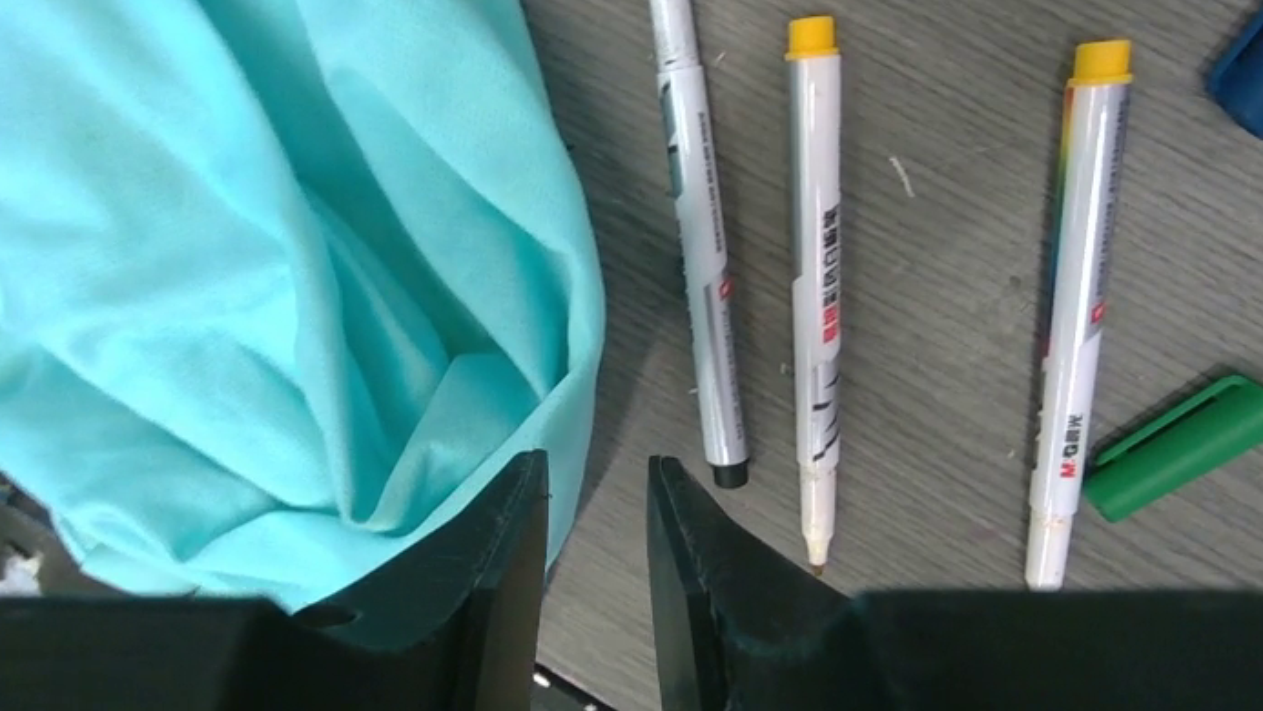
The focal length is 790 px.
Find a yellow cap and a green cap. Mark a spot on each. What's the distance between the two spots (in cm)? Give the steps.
Yellow cap: pixel (1103, 59), depth ≈ 14.6 cm
Green cap: pixel (1227, 422), depth ≈ 16.1 cm
Offset across the image ≈ 7.7 cm
Depth offset = 16.1 - 14.6 = 1.5 cm
Total distance = √(offset across the image² + depth offset²) = √(7.7² + 1.5²) = 7.8 cm
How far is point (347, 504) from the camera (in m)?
0.165
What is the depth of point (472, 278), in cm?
17.9
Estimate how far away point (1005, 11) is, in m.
0.154
